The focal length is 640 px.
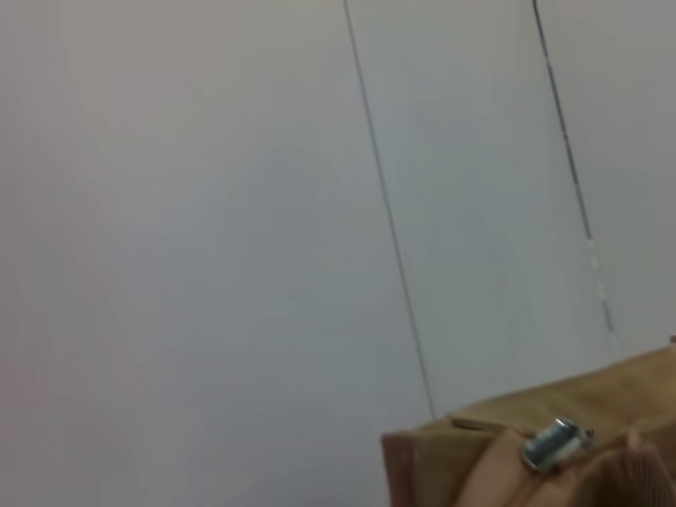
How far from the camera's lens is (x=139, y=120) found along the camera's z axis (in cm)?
45.3

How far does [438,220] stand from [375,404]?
220 mm

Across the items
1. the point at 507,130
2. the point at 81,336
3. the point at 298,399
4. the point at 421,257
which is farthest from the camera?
the point at 507,130

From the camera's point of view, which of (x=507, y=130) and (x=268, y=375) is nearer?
(x=268, y=375)

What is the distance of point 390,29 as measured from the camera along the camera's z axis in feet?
2.25

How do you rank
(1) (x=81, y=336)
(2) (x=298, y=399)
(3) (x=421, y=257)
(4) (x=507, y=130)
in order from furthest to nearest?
(4) (x=507, y=130), (3) (x=421, y=257), (2) (x=298, y=399), (1) (x=81, y=336)

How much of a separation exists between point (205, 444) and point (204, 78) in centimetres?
27.2

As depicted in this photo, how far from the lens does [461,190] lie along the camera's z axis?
73.5 cm

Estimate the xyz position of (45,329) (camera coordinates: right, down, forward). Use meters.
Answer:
(-0.174, 0.045, 0.397)

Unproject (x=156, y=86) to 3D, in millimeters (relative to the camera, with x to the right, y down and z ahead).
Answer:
(-125, -122, 465)

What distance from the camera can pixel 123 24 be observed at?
45.2 centimetres

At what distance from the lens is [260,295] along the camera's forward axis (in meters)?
0.51

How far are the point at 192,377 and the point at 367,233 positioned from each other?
0.23 m

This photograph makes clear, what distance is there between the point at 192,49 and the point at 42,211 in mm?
173

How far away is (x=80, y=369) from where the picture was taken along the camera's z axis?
0.41 metres

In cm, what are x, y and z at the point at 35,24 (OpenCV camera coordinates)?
(-18.7, -14.7, 41.2)

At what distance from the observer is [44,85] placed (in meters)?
0.41

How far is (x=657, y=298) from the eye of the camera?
0.87 metres

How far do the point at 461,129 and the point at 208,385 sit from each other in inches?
17.68

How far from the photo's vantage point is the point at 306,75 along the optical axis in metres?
0.58

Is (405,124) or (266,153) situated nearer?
(266,153)

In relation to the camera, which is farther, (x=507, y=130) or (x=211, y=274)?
(x=507, y=130)

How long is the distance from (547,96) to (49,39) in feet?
2.40
